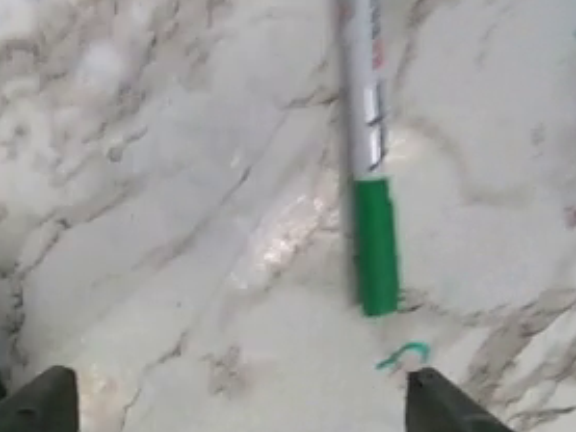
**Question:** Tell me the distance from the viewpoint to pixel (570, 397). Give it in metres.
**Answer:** Somewhere near 0.290 m.

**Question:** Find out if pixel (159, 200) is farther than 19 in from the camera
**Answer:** no

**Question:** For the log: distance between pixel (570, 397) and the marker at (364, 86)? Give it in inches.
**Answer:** Estimated: 5.4 in.

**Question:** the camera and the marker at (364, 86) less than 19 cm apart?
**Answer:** no

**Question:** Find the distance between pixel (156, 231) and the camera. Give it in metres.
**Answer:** I'd say 0.235 m.

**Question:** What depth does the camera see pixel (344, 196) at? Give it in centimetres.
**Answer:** Somewhere near 25.3 cm.

